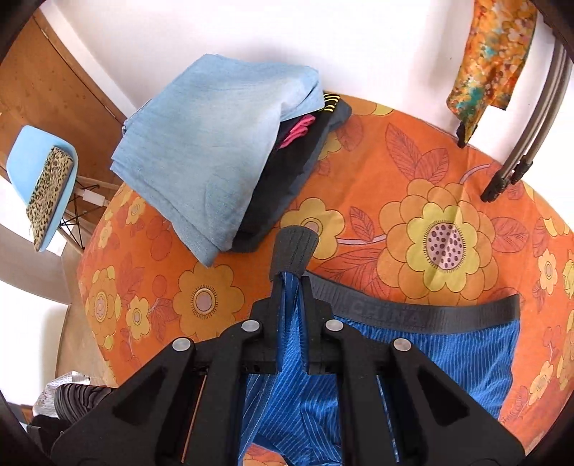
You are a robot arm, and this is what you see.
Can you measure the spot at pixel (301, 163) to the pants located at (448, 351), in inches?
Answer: Roughly 10.6 in
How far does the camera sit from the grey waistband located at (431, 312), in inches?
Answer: Roughly 6.8 in
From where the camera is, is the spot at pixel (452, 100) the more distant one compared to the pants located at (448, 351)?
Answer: Yes
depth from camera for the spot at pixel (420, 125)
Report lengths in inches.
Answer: Roughly 10.6 in
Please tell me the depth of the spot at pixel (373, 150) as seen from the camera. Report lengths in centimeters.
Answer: Roughly 27.0 cm
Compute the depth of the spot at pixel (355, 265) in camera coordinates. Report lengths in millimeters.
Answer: Roughly 221 mm
